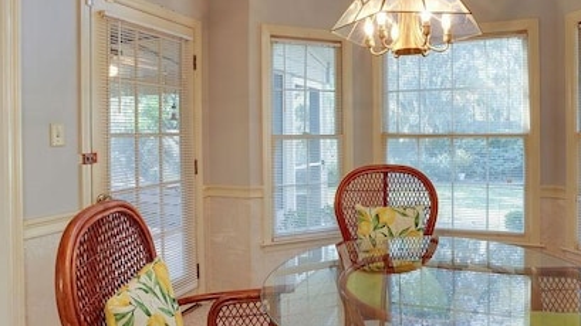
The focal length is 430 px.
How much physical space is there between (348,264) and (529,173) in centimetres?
169

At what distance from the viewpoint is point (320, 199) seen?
3.45 m

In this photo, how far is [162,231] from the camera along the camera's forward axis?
9.97ft

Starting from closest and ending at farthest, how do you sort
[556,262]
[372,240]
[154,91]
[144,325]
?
[144,325]
[556,262]
[372,240]
[154,91]

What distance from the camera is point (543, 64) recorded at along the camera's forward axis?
283 centimetres

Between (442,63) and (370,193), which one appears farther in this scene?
(442,63)

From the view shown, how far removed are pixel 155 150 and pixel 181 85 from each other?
52 cm

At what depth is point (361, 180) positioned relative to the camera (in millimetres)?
2547

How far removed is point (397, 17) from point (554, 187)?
1.99m

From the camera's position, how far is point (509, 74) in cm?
295

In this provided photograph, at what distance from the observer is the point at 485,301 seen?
1.67 meters

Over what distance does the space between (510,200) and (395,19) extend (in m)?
1.94

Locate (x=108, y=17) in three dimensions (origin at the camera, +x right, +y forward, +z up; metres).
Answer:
(-1.02, 2.56, 0.83)

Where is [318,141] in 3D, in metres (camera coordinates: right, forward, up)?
(0.24, 3.41, 0.18)

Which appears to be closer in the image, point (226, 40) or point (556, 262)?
point (556, 262)

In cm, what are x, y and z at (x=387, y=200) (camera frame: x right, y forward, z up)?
(59, 253, -22)

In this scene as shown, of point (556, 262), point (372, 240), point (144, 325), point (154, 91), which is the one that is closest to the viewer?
point (144, 325)

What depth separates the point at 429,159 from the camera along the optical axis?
3234 millimetres

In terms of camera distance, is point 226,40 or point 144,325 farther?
point 226,40

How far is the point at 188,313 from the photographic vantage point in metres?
3.27

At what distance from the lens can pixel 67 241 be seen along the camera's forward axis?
128 centimetres

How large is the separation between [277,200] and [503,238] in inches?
67.7

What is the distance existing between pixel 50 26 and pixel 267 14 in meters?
1.45
